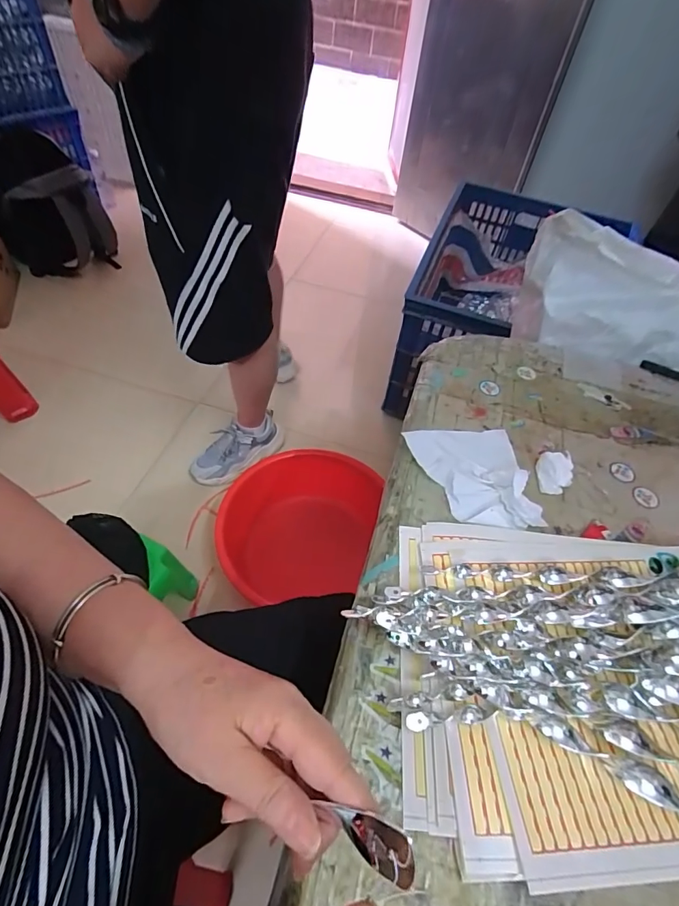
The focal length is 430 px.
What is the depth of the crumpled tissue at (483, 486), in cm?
44.8
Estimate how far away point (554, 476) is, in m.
0.45
